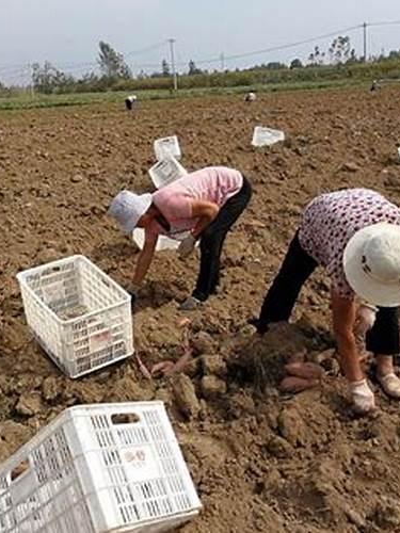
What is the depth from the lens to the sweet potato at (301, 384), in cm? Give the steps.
Opposite edges: (279, 383), (317, 385)
Physical size across the view ≈ 18.2 cm
Size in pixels = √((317 - 279)² + (385 - 383)²) = 38 px
Focal length ≈ 630 px
Depth = focal length · physical size / size in pixels = 630 · 18.2 / 38 = 301.7 cm
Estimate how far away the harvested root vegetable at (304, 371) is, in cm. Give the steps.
Opposite edges: (284, 367), (323, 375)
Physical size across the view ≈ 19.5 cm
Size in pixels = √((323 - 284)² + (375 - 367)²) = 40 px
Depth = focal length · physical size / size in pixels = 630 · 19.5 / 40 = 307.1 cm
